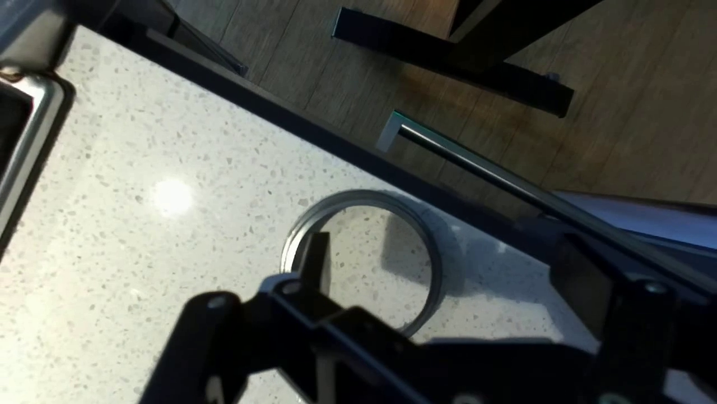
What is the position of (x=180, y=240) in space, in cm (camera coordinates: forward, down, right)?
(22.6, 2.1, -9.9)

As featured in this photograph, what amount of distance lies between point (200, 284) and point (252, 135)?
87 mm

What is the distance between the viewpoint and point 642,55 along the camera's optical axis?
3.724 feet

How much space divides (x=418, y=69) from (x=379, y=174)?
37.53 inches

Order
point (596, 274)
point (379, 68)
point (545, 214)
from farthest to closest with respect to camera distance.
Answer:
point (379, 68) > point (545, 214) > point (596, 274)

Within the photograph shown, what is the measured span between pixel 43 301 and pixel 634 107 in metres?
1.36

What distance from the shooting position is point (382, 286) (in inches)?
9.25

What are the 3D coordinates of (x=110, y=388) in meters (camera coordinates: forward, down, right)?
(0.230, 0.104, -0.140)

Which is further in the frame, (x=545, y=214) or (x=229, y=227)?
(x=545, y=214)

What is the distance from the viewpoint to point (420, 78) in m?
1.11

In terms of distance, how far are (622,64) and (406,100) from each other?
1.988 feet

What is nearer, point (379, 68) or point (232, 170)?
point (232, 170)

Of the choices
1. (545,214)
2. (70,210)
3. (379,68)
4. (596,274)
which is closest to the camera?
(596,274)

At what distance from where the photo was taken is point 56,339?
0.23 m

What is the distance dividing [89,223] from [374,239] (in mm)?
155

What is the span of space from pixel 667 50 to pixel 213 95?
1353 mm

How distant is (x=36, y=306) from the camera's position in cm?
22.4

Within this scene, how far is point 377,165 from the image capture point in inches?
9.49

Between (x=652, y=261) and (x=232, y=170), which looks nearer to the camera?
(x=232, y=170)

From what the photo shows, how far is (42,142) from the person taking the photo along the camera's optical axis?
0.21 metres

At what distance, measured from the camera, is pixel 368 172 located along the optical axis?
23.0 cm

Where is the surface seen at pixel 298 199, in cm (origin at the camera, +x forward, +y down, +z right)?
(22.8, -0.2, -3.4)

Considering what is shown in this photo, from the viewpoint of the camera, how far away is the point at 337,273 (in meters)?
0.23
